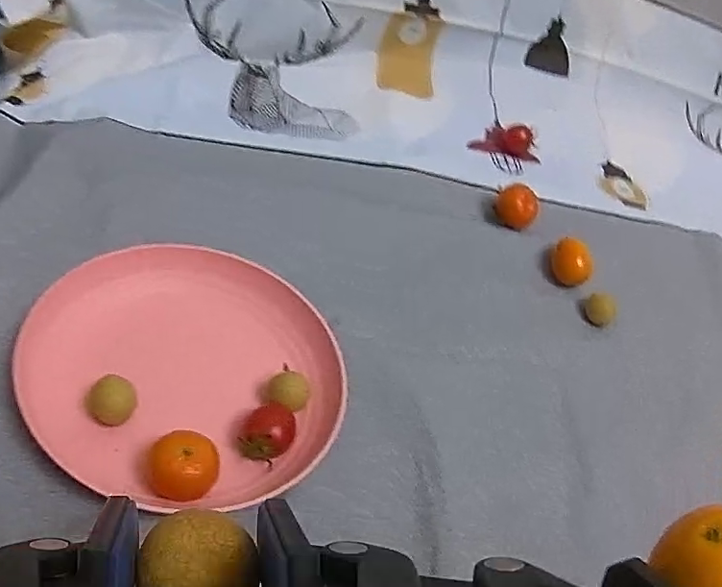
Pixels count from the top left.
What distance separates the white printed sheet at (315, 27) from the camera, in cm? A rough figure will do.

70cm

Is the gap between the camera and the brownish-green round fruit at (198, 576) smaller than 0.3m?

yes

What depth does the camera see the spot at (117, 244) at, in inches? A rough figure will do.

19in

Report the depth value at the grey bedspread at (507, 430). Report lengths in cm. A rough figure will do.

48cm

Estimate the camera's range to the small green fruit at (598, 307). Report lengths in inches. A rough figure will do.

23in

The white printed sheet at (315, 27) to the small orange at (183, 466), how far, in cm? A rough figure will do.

50cm

